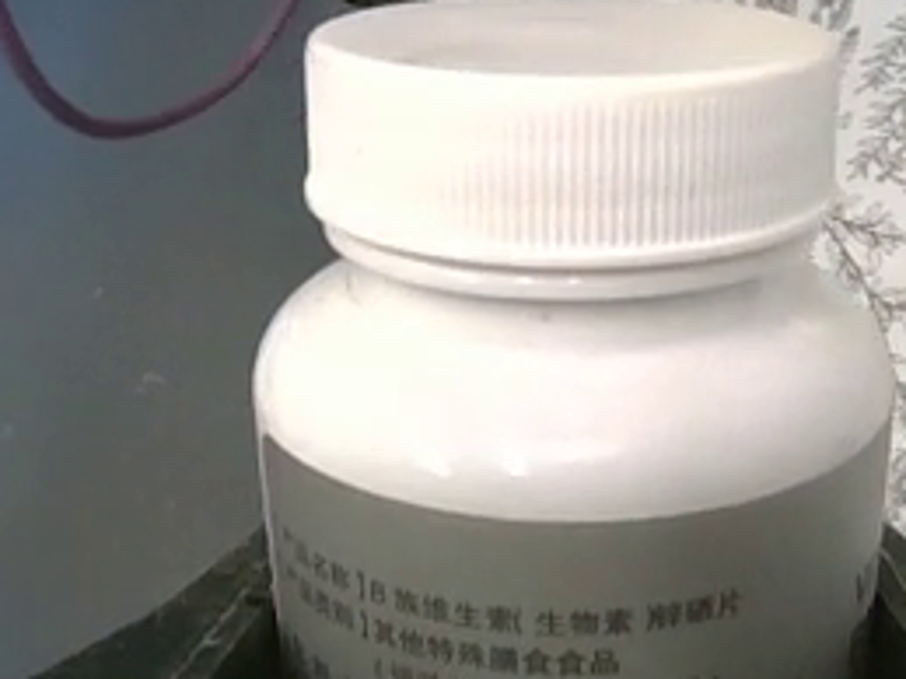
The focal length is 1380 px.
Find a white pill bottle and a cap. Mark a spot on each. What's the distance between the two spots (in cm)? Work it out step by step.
White pill bottle: pixel (575, 400), depth ≈ 8.9 cm
Cap: pixel (512, 131), depth ≈ 8.5 cm
Difference in the image plane ≈ 1.7 cm
Depth difference = 8.9 − 8.5 = 0.4 cm
Total distance = √(difference in the image plane² + depth difference²) = √(1.7² + 0.4²) = 1.7 cm
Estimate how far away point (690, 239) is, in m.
0.09
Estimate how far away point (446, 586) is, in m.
0.09
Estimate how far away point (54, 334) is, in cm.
55.0
